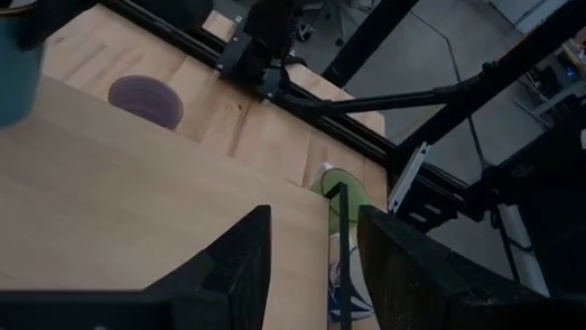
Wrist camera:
<question>I need to know which is nearer the camera, the spot at pixel (16, 162) or the spot at pixel (419, 85).</question>
<answer>the spot at pixel (16, 162)</answer>
<question>Determine whether the spot at pixel (7, 177) or the spot at pixel (523, 253) is closer to the camera.</question>
<answer>the spot at pixel (7, 177)</answer>
<question>Find which of the spot at pixel (521, 249) and the spot at pixel (477, 291) lies farther from the camera.</question>
<answer>the spot at pixel (521, 249)</answer>
<question>Camera-to-spot at pixel (275, 49) range? In m, please.</question>
<answer>about 0.639 metres</answer>
<question>What's the straight distance from the spot at pixel (477, 291) over to the spot at pixel (521, 249)? In m, please.</question>
<answer>about 3.198 metres</answer>
<question>distance from the spot at pixel (419, 85) to the spot at pixel (7, 177)? In m, please.</question>
<answer>about 3.465 metres</answer>
